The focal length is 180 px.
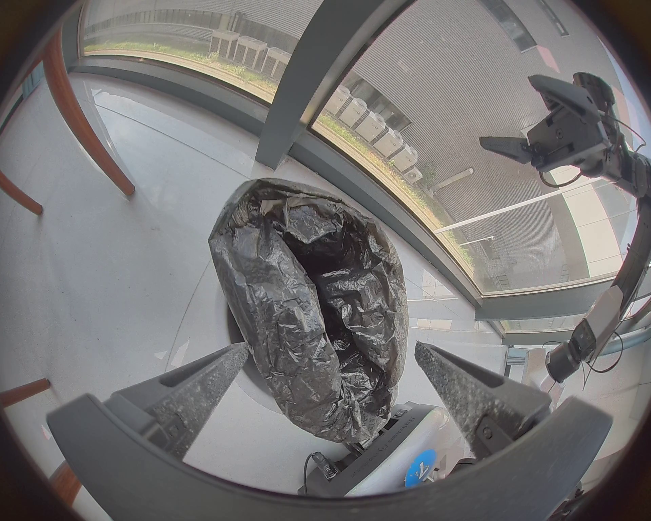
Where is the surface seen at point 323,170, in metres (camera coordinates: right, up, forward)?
(-0.004, 0.245, 0.446)

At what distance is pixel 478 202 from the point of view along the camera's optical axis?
0.45 metres

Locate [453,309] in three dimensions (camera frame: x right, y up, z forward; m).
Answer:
(0.647, -0.245, 0.753)

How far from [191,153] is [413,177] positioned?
1.948ft

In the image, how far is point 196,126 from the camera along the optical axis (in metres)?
0.31

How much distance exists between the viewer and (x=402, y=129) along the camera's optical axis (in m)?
0.35

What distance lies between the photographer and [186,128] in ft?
0.97

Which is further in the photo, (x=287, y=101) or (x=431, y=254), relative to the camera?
(x=431, y=254)

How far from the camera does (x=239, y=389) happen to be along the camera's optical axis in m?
0.29

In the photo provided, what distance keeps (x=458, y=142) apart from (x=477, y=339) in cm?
128.4

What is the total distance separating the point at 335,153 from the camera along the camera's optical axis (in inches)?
17.47

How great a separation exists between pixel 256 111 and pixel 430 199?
57.4 cm

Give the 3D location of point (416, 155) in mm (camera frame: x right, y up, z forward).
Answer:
(247, 286, 401)

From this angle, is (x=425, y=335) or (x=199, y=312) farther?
(x=425, y=335)

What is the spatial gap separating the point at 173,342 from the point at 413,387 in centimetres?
75.8

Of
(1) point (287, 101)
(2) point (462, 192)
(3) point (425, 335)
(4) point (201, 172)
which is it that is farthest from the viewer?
(3) point (425, 335)

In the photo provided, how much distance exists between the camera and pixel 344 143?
43.7 cm

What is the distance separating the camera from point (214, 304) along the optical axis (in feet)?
0.97

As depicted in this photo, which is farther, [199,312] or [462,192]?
[462,192]

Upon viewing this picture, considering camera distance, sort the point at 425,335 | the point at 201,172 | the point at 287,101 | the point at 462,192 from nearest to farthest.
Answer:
the point at 287,101
the point at 201,172
the point at 462,192
the point at 425,335

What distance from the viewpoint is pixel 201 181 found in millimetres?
311

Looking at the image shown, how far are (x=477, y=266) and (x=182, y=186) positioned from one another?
1.16 metres

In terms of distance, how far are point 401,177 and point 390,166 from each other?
0.05m
